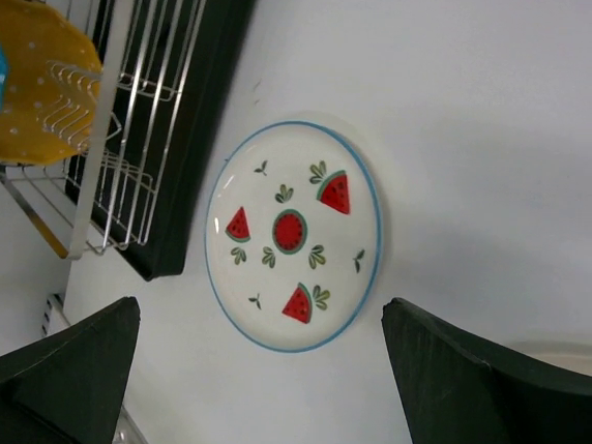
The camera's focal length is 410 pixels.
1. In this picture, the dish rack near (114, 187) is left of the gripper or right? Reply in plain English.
Should be left.
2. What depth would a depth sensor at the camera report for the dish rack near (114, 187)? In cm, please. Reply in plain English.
It's about 50.7 centimeters away.
